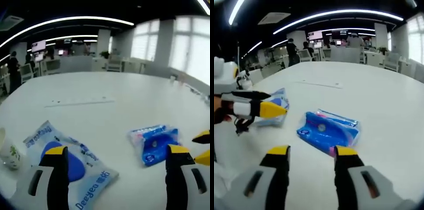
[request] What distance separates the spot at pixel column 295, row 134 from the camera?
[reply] The depth is 0.223 m.
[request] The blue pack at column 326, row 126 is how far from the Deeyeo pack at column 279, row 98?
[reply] They're about 0.257 m apart.
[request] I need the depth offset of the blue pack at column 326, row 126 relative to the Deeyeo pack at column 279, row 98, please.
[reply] Around -0.151 m, I think.
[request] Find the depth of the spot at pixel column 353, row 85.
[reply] 0.411 m from the camera.
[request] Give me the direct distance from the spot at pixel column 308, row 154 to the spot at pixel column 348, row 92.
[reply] Roughly 0.290 m in a straight line.
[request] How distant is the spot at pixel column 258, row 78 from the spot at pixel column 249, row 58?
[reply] 3.979 m
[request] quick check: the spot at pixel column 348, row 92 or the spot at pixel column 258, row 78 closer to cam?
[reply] The spot at pixel column 348, row 92, it seems.
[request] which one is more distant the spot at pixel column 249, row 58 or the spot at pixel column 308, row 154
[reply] The spot at pixel column 249, row 58 is further away.
